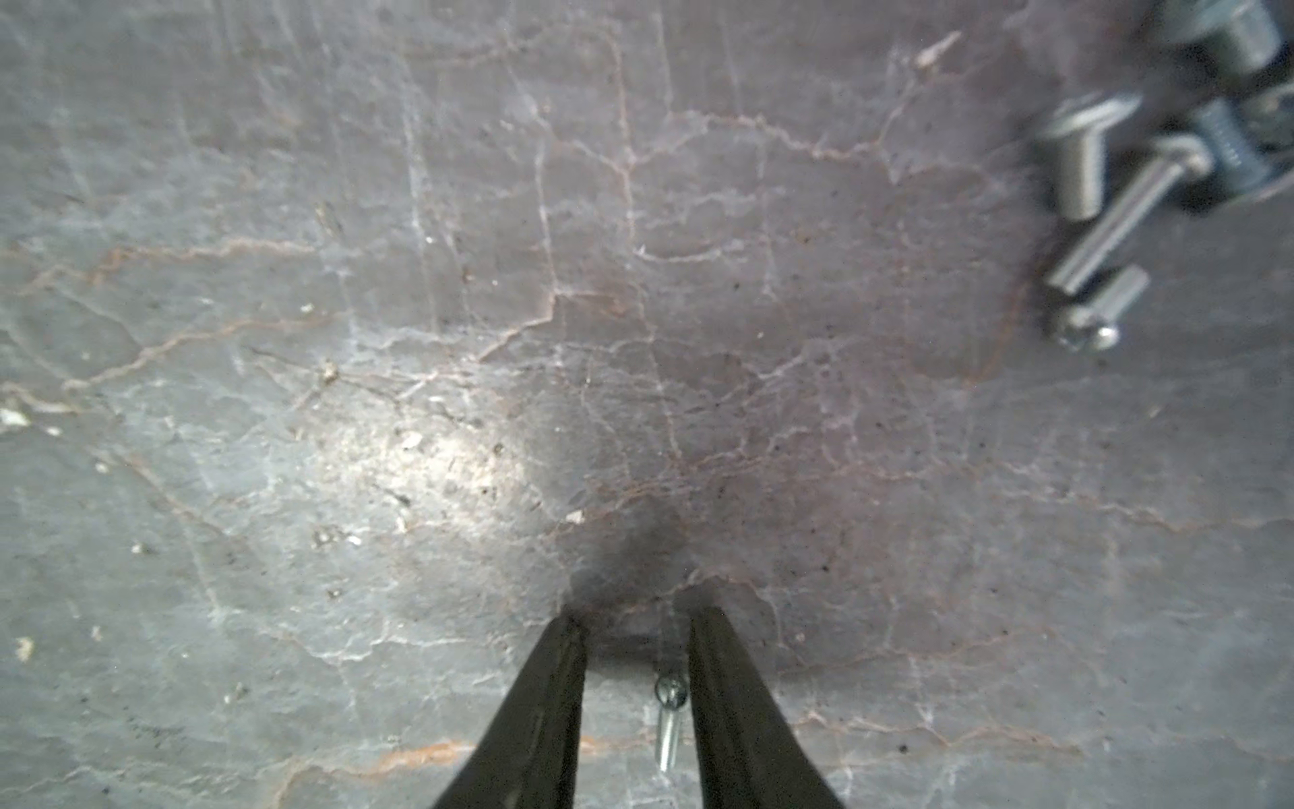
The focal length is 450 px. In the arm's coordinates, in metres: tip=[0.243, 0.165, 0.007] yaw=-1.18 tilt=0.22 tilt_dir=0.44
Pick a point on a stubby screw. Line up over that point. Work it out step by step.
Stubby screw: at (1085, 327)
Where the gripper would land: (640, 643)
Error right in the image: about 0.073 m
Error up in the image: about 0.064 m
Image right, in the arm's axes = (cos(yaw), sin(yaw)) = (cos(-1.18), sin(-1.18)) = (0.381, -0.925)
Image up, in the arm's axes = (-sin(yaw), cos(yaw)) = (0.925, 0.381)
Move = error right * image right + error up * image up = 0.073 * (0.381, -0.925) + 0.064 * (0.925, 0.381) = (0.087, -0.043) m
New position = tip + move = (0.243, 0.165) + (0.087, -0.043) = (0.330, 0.122) m
Length of the move = sqrt(0.087^2 + (-0.043)^2) = 0.097 m
Lined up before the move (within 0.02 m)? 0.097 >= 0.02, so no
